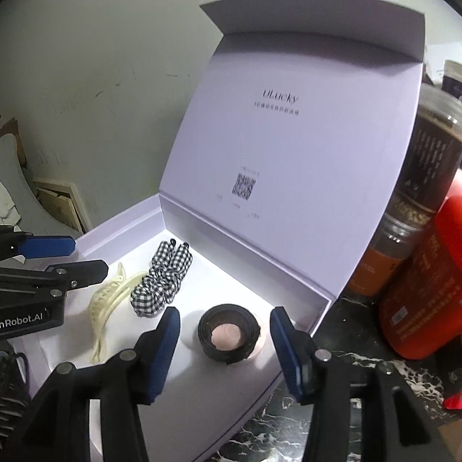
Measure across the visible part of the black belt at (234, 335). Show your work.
Actual size: about 4.2 cm
Edges: (199, 321), (255, 344)
Apparent size = sqrt((255 - 199)^2 + (344 - 321)^2) = 61 px
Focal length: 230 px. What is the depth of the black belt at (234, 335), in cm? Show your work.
Depth = focal length * actual size / apparent size = 230 * 4.2 / 61 = 15.8 cm
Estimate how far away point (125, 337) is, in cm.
18.8
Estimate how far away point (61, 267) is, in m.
0.118
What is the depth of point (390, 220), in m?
0.151
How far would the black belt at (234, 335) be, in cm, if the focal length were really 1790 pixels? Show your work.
Depth = focal length * actual size / apparent size = 1790 * 4.2 / 61 = 123.2 cm
